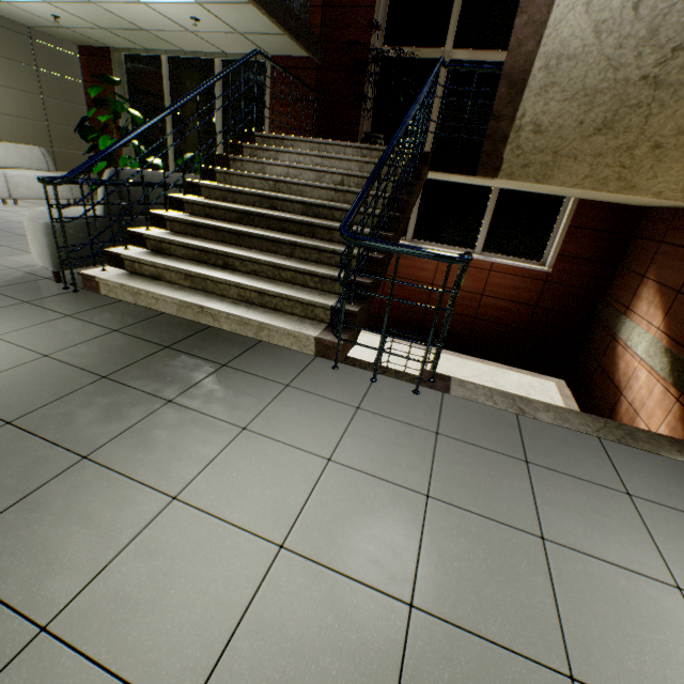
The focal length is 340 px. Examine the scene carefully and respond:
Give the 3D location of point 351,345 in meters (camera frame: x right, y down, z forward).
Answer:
(0.08, 0.03, 2.88)

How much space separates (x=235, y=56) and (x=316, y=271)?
657 centimetres

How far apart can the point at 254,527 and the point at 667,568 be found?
1.72 m

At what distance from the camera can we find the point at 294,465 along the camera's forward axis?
1673 mm

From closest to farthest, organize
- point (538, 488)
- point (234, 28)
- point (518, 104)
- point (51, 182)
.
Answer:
point (538, 488)
point (51, 182)
point (518, 104)
point (234, 28)

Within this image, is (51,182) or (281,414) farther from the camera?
(51,182)

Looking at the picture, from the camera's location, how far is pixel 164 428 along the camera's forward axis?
179 cm

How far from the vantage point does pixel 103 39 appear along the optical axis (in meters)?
7.07

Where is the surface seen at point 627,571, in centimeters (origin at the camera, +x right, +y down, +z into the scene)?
(117, 94, 140)

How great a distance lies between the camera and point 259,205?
3.99 m

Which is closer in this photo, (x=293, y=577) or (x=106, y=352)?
(x=293, y=577)

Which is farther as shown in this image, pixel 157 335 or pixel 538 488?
pixel 157 335

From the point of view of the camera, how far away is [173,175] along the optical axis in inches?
171

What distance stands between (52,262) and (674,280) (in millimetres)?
7074

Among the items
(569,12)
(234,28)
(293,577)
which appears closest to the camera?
(293,577)

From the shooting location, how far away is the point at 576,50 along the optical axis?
2578 mm

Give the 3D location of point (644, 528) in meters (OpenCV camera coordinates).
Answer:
(1.42, 0.88, 1.61)

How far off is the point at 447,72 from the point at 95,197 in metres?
8.95

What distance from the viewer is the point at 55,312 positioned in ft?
9.25

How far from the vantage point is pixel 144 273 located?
11.2 ft

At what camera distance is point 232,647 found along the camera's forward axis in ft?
3.31

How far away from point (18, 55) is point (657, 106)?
10774 mm

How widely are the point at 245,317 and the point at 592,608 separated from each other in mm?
2589
